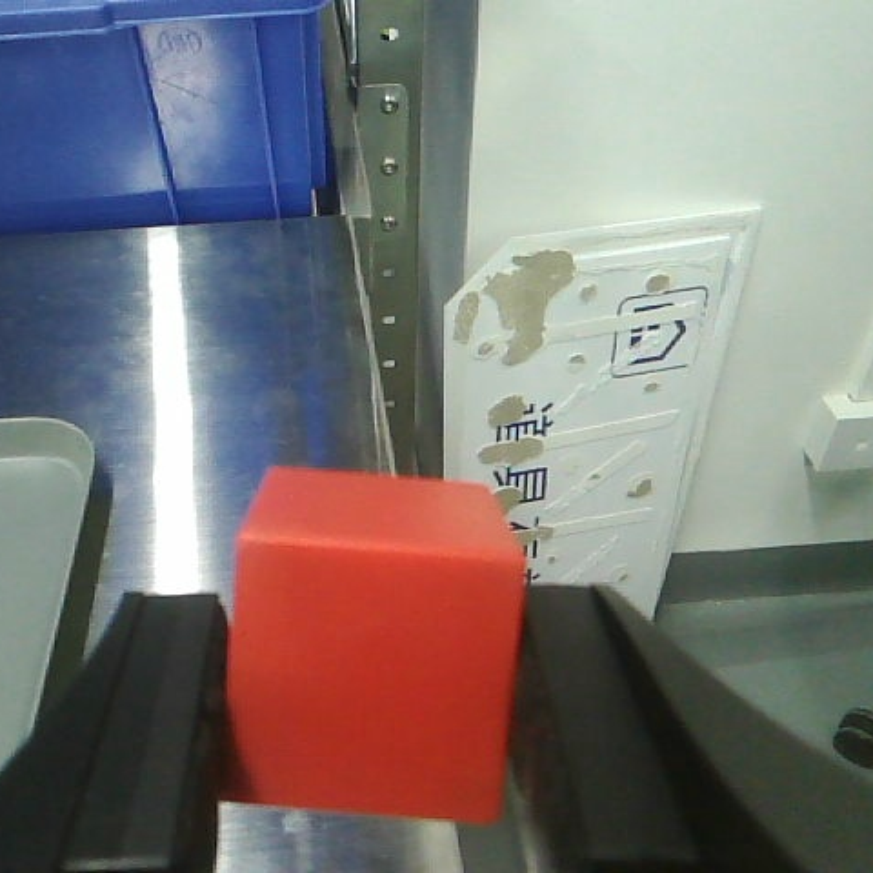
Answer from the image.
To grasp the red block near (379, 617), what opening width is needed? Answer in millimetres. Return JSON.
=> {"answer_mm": 31}
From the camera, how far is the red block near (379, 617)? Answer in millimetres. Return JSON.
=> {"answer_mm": 97}
